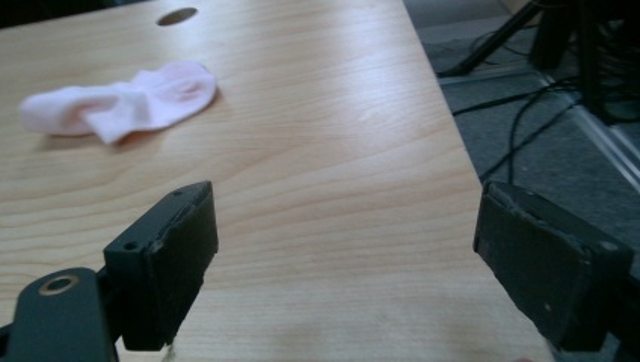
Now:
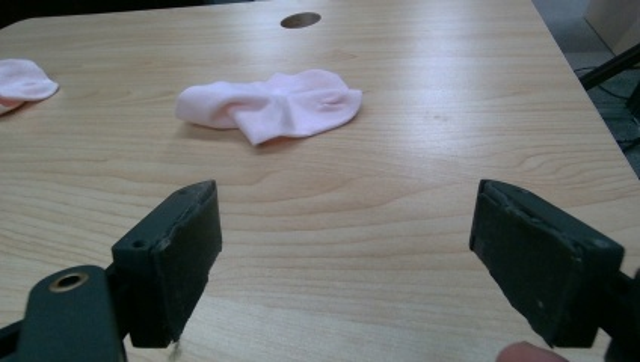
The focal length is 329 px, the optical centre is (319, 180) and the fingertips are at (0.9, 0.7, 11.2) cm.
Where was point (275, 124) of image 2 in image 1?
[126, 120]
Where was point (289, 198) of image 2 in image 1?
[140, 189]
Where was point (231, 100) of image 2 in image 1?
[77, 103]
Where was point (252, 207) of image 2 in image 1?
[104, 205]
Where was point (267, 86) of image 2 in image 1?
[130, 85]
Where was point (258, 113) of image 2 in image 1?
[109, 112]
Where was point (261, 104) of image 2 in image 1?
[111, 102]
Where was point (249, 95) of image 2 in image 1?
[96, 96]
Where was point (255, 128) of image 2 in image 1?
[106, 128]
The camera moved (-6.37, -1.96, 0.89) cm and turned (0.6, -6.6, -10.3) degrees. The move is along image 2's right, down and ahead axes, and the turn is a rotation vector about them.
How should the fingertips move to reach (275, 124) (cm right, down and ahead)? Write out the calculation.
In image 1: (126, 120)
Lens distortion: small
Corrected for the turn = (126, 120) rotated by (-0.6, 6.6, 10.3) degrees = (187, 98)
Disparity in x = 187 − 275 = -88 px
Pixels from centre = 187 − 319 = -132 px
Depth = (focal length × move right − pixels from centre × move ahead) ÷ disparity = (329 × (-6.37) − (-132) × 0.89) ÷ (-88) = (-2095.73 − (-117.48)) ÷ (-88) = -1978.25 ÷ (-88) = 22.5 cm
Right of the camera = (x − centre x) × depth ÷ focal length = (275 − 319) × 22.5 ÷ 329 = -3.0 cm
Down from the camera = (y − centre y) × depth ÷ focal length = (124 − 180) × 22.5 ÷ 329 = -3.8 cm
Offset = (right, down, depth) − fingertips = (-3.0, -3.8, 22.5) − (0.9, 0.7, 11.2) = (-3.9, -4.5, 11.3) cm
Between the fingers? no
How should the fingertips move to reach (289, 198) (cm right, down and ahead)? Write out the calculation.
In image 1: (140, 189)
Lens distortion: small
Corrected for the turn = (140, 189) rotated by (-0.6, 6.6, 10.3) degrees = (187, 165)
Disparity in x = 187 − 289 = -102 px
Pixels from centre = 187 − 319 = -132 px
Depth = (focal length × move right − pixels from centre × move ahead) ÷ disparity = (329 × (-6.37) − (-132) × 0.89) ÷ (-102) = (-2095.73 − (-117.48)) ÷ (-102) = -1978.25 ÷ (-102) = 19.4 cm
Right of the camera = (x − centre x) × depth ÷ focal length = (289 − 319) × 19.4 ÷ 329 = -1.8 cm
Down from the camera = (y − centre y) × depth ÷ focal length = (198 − 180) × 19.4 ÷ 329 = 1.1 cm
Offset = (right, down, depth) − fingertips = (-1.8, 1.1, 19.4) − (0.9, 0.7, 11.2) = (-2.7, 0.4, 8.2) cm
Between the fingers? no
